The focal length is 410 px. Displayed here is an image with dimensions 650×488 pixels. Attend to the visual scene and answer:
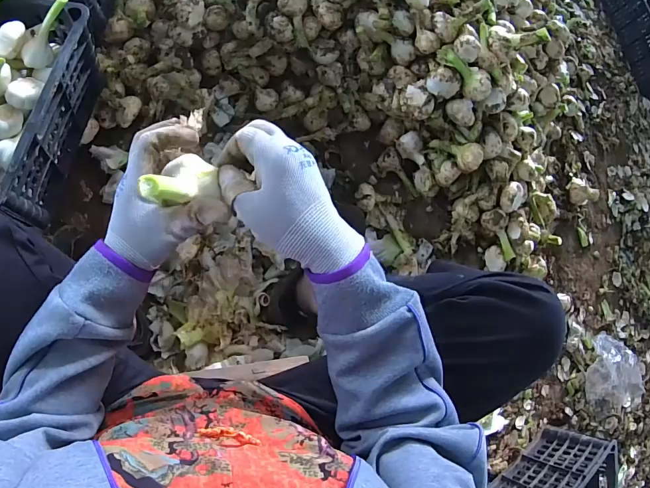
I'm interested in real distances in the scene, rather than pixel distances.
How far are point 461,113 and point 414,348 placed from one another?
1.692 feet

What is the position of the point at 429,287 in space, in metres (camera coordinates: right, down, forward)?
(0.138, 0.052, 0.514)

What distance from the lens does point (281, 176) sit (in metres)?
0.31

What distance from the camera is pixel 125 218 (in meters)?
0.31

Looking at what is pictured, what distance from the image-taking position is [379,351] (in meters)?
0.34

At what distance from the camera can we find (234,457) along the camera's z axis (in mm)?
250

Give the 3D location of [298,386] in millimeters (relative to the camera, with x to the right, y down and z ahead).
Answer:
(-26, 167, 464)

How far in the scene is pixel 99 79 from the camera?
1.973 ft

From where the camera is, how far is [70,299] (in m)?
0.28

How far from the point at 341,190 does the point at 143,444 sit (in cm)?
66.0

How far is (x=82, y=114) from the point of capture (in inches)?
23.38

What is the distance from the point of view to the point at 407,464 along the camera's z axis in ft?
0.97

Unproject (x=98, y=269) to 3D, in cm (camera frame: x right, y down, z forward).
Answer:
(-18.8, 2.0, 30.3)

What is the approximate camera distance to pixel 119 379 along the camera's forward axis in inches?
15.32
